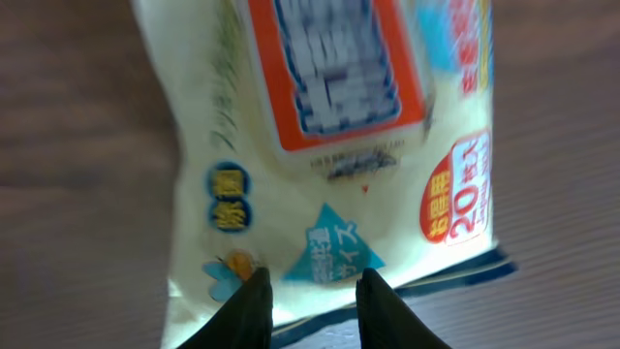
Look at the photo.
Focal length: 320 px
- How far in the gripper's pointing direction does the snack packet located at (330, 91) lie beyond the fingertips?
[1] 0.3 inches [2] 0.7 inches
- [2] 0.7 inches
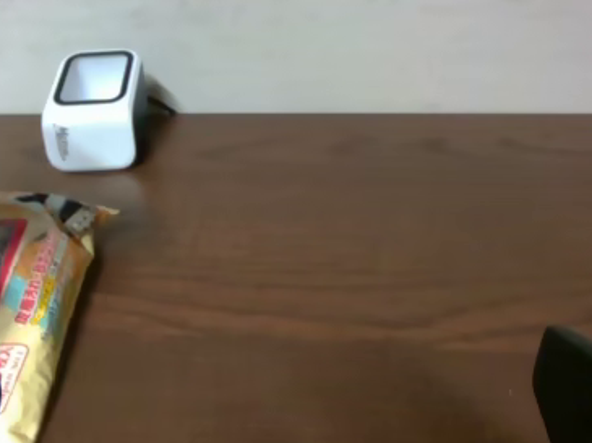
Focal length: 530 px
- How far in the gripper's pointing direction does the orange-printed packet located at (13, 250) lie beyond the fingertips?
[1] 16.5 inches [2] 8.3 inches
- [2] 8.3 inches
